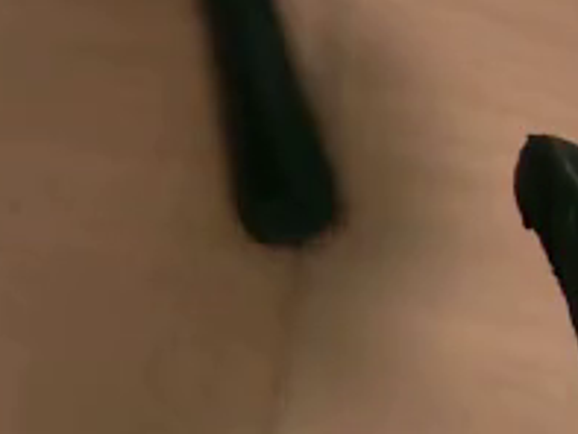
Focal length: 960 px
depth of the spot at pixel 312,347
Roughly 0.18 m.
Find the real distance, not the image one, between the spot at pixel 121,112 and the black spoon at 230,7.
Roughly 0.03 m.
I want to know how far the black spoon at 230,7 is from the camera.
Roughly 0.19 m.
